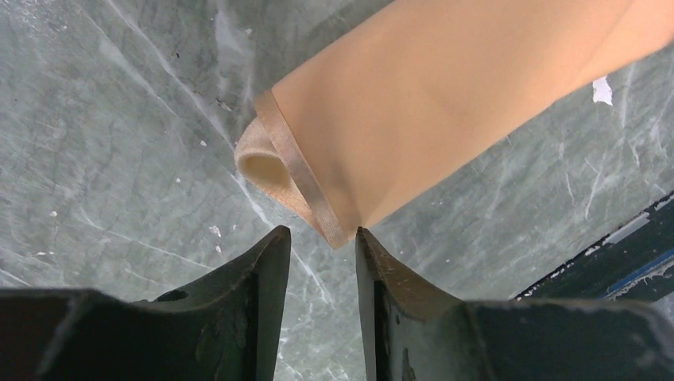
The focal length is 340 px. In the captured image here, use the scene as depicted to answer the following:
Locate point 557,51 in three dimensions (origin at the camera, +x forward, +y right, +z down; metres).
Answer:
(0.131, 0.085, -0.055)

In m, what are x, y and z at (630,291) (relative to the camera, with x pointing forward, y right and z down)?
(0.278, 0.242, 0.081)

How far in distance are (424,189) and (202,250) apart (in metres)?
0.120

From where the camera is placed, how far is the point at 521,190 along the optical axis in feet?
0.670

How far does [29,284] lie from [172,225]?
0.271 feet

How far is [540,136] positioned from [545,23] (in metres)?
0.076

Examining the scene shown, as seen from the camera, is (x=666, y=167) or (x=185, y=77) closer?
(x=185, y=77)

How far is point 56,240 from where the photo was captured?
166 millimetres

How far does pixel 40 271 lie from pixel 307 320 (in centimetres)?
15.2

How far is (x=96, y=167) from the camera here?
150mm

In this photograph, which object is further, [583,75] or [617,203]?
[617,203]

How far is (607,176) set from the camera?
0.692ft

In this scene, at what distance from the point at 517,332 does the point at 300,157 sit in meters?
0.104

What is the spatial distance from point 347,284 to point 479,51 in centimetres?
15.3

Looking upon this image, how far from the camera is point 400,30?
4.81 inches

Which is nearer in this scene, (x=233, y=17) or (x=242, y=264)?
(x=242, y=264)

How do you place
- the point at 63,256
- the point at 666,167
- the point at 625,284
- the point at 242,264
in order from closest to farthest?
the point at 242,264
the point at 63,256
the point at 666,167
the point at 625,284

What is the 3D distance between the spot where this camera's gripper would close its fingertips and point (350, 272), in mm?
75

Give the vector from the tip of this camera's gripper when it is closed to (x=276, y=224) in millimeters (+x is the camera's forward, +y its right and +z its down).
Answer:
(35, -26, 0)

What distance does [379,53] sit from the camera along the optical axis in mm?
123

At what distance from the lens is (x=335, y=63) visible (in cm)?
12.5

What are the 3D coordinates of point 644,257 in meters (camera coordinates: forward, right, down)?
(0.261, 0.237, 0.050)

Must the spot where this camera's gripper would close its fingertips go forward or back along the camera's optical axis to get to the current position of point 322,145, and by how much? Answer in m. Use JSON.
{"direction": "back", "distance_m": 0.019}

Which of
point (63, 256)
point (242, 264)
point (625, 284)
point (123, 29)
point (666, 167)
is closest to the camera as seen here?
point (242, 264)

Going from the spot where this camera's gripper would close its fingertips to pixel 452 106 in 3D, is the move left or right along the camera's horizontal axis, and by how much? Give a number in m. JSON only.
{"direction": "right", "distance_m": 0.051}

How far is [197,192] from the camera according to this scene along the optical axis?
0.166 m

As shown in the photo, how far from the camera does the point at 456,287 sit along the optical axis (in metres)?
0.243
